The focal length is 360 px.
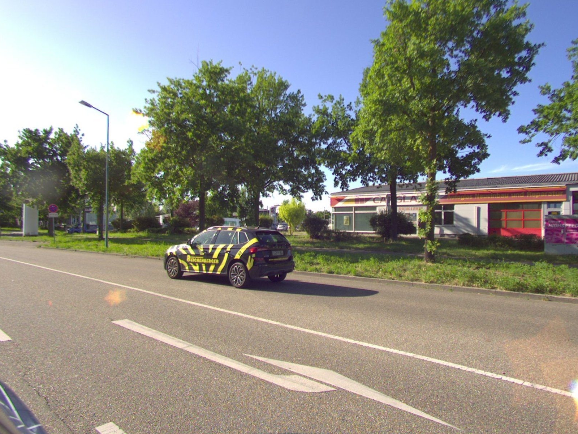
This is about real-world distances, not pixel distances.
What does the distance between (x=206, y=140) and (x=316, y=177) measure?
45.6 ft

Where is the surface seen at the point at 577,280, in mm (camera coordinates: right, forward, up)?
(7111, 8865, -1516)

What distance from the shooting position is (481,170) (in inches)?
733

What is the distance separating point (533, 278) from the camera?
9050mm

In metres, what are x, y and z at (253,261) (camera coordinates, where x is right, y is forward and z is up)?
(-0.85, 8.68, -1.03)

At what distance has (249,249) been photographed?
29.0ft

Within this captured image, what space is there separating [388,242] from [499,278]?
40.0 ft

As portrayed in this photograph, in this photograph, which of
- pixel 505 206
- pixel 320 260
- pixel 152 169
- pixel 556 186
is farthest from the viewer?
pixel 505 206

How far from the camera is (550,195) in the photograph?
84.2 ft

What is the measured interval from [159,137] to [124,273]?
6.88 m

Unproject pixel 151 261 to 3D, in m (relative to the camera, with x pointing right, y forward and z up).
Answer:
(-6.55, 17.20, -2.05)

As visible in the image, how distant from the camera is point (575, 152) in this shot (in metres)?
14.7

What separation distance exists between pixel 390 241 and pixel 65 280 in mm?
16825

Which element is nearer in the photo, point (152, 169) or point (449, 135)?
point (449, 135)

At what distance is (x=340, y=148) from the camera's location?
901 inches

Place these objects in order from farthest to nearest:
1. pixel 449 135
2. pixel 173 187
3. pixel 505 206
pixel 505 206 > pixel 173 187 > pixel 449 135

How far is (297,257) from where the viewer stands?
8.41 meters

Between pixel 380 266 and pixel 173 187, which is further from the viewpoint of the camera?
pixel 173 187

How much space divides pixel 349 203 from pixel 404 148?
871 inches

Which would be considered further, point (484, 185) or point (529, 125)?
point (484, 185)

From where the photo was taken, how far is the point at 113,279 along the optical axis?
10.4 m

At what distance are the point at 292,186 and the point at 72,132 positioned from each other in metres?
22.7

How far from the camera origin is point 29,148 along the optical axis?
33.5 metres
